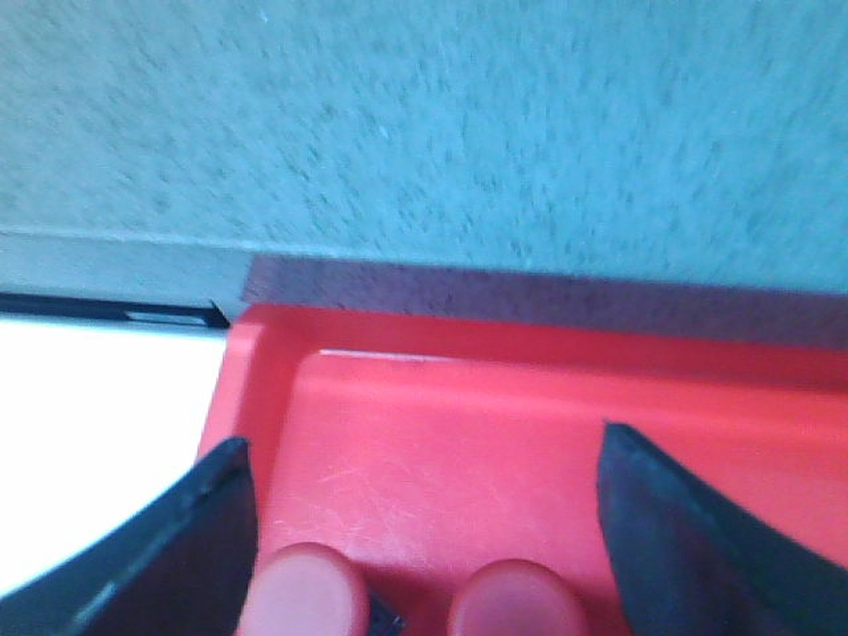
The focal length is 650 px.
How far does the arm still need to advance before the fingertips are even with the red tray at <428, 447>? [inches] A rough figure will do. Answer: 6 in
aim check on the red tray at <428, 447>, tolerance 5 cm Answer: nope
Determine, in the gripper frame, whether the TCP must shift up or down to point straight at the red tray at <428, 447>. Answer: down
